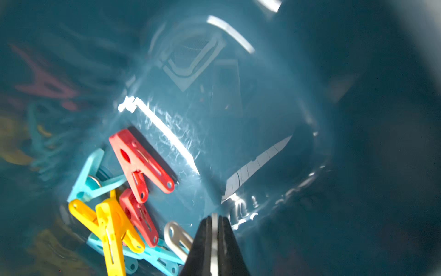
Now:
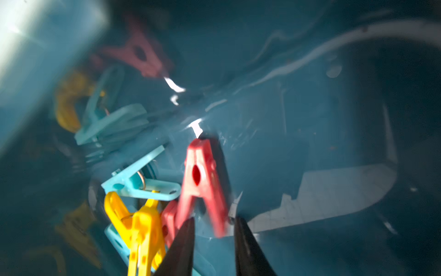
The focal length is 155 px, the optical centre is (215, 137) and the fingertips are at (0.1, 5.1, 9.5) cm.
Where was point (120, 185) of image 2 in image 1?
[81, 193]
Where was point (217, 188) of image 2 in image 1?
[147, 159]
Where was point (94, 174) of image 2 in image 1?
[59, 196]
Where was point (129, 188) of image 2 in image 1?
[88, 191]
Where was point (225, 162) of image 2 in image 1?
[148, 141]
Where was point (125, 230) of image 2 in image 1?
[97, 228]
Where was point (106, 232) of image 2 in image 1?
[88, 242]
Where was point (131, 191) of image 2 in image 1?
[90, 194]
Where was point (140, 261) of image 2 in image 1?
[110, 239]
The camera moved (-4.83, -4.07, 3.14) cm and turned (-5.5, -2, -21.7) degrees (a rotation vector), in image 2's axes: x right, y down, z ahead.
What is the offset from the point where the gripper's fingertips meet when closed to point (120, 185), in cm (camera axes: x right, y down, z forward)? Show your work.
Match in image 1: (81, 193)
Lens distortion: small
Corrected for the turn = (81, 193) rotated by (5.5, 2, 21.7) degrees = (84, 126)
Disparity in y = 126 - 185 = -59 px
Pixels from centre = 126 - 137 = -11 px
Depth = (focal length * move down - pixels from centre * move ahead) / disparity = (155 * (-4.07) - (-11) * 3.14) / (-59) = (-630.85 - (-34.54)) / (-59) = -596.31 / (-59) = 10.1 cm
Right of the camera: about -6.2 cm
Down from the camera: about 2.9 cm
Offset = (right, down, depth) - fingertips = (-6.2, 2.9, 10.1) - (0.1, 5.1, 9.5) = (-6.3, -2.2, 0.6) cm
Between the fingers? no
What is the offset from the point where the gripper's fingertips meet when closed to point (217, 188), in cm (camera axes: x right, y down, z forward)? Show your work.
Match in image 1: (147, 159)
Lens distortion: small
Corrected for the turn = (147, 159) rotated by (5.5, 2, 21.7) degrees = (153, 119)
Disparity in y = 119 - 188 = -69 px
Pixels from centre = 119 - 137 = -18 px
Depth = (focal length * move down - pixels from centre * move ahead) / disparity = (155 * (-4.07) - (-18) * 3.14) / (-69) = (-630.85 - (-56.52)) / (-69) = -574.33 / (-69) = 8.3 cm
Right of the camera: about 0.1 cm
Down from the camera: about 2.5 cm
Offset = (right, down, depth) - fingertips = (0.1, 2.5, 8.3) - (0.1, 5.1, 9.5) = (0.0, -2.6, -1.2) cm
Between the fingers? no
